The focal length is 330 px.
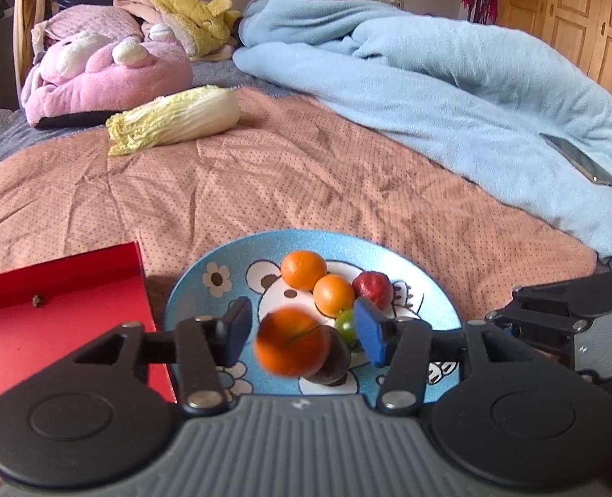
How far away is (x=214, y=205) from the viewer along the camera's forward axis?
0.341 metres

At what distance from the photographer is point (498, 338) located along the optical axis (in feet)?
0.272

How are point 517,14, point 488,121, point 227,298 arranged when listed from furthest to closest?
1. point 517,14
2. point 488,121
3. point 227,298

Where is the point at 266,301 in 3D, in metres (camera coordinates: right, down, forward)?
(-0.031, 0.042, 0.258)

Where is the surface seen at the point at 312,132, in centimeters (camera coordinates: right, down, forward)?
(0.9, -17.8, 48.9)

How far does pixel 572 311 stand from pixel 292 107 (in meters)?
0.507

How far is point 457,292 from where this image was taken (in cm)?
27.8

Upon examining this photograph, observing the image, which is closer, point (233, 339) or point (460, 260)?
point (233, 339)

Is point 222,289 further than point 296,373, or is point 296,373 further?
point 222,289

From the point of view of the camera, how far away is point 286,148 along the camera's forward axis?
42.9 centimetres

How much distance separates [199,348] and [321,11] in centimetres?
83.5

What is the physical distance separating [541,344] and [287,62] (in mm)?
677

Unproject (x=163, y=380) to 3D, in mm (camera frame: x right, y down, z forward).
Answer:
(-87, 83, 179)

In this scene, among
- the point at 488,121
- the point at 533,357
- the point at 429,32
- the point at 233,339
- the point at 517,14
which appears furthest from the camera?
the point at 517,14

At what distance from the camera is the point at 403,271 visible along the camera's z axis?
27.0cm

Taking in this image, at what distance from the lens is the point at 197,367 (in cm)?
7.4

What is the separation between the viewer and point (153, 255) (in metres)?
0.273

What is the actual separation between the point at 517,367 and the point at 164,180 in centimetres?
39.3

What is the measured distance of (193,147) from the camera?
17.20 inches

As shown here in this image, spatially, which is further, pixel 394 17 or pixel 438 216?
pixel 394 17

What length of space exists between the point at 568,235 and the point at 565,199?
4.8cm

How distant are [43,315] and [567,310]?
0.351 metres

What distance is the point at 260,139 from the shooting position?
17.81 inches
